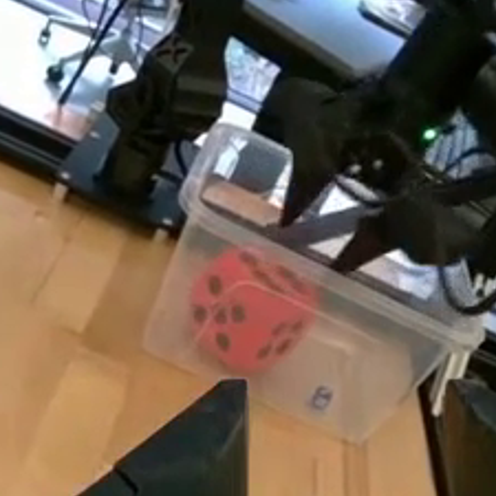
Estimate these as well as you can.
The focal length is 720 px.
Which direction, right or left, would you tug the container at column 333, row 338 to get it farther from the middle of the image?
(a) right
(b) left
a
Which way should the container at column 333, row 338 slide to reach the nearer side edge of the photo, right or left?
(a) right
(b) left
a
